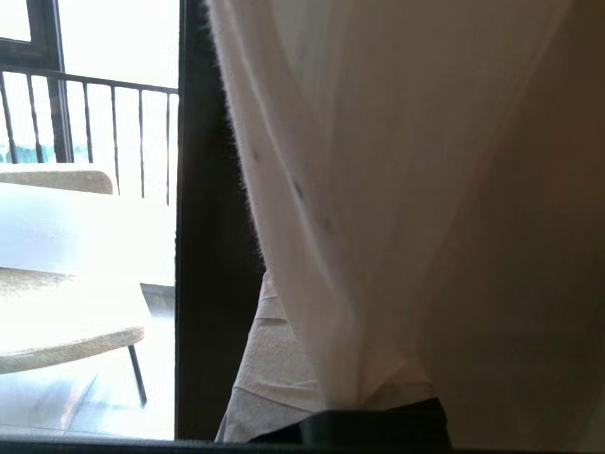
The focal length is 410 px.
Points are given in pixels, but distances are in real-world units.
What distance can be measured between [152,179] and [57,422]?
3.671 ft

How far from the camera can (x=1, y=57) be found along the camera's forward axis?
1799mm

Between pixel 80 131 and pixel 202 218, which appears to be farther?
pixel 80 131

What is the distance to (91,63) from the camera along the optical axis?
1842 mm

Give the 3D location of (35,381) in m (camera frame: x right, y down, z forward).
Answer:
(-1.077, 0.625, 1.584)

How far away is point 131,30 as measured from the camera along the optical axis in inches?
70.53

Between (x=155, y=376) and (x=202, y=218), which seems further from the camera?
(x=155, y=376)

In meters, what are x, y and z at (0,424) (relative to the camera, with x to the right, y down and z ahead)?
(-1.089, 0.712, 1.406)

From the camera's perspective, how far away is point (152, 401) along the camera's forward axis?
1.595m

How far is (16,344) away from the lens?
1.254 meters

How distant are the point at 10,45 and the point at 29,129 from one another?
1.231 feet

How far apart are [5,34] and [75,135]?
0.513m

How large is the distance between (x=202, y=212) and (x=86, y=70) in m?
1.954

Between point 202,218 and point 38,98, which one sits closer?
point 202,218

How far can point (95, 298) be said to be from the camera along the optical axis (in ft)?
4.939

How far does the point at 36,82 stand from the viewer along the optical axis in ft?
6.035

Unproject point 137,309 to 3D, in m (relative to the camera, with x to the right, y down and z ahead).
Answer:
(-0.605, 0.305, 1.462)

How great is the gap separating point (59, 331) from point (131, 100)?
108.3 centimetres

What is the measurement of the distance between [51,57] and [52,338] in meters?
1.295

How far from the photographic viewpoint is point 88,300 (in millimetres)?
1494

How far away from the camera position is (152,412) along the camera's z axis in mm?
1555
